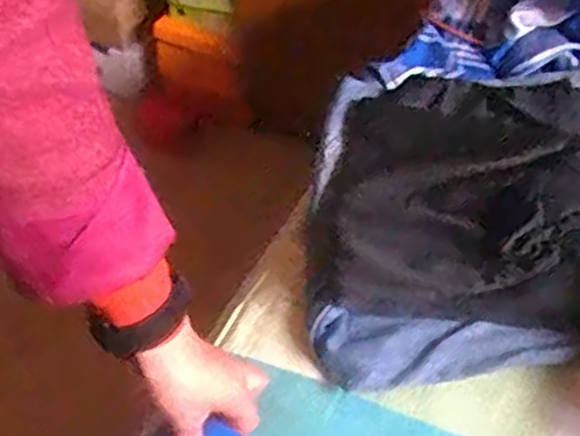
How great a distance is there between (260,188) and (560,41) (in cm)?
87.7

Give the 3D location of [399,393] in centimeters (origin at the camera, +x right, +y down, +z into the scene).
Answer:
(8.6, 13.8, 58.9)

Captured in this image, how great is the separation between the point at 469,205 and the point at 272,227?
957 millimetres

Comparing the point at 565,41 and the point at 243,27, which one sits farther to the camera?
the point at 243,27

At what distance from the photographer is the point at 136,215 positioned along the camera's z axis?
1.436 ft

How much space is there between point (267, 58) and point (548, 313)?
0.936 metres

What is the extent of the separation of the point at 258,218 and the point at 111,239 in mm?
1218

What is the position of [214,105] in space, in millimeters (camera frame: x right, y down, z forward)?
(-162, -240, 1622)

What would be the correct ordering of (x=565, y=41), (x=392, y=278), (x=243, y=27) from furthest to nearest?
1. (x=243, y=27)
2. (x=565, y=41)
3. (x=392, y=278)

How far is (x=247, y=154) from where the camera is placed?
1.631m

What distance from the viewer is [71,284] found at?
435mm

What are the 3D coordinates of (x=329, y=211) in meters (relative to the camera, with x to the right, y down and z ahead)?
(0.037, -0.006, 0.695)

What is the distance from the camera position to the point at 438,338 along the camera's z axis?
23.90 inches

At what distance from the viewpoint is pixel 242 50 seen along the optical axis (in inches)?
57.28

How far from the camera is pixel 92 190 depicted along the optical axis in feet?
1.349

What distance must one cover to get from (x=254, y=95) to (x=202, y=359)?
105.8 cm

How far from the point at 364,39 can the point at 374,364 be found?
2.682 feet

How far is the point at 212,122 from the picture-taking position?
1.642 m

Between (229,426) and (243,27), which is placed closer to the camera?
(229,426)

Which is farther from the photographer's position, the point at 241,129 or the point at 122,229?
the point at 241,129

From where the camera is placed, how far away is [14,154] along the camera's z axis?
0.387 meters

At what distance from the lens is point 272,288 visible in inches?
26.56

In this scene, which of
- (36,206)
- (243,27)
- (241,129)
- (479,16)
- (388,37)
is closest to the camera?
(36,206)
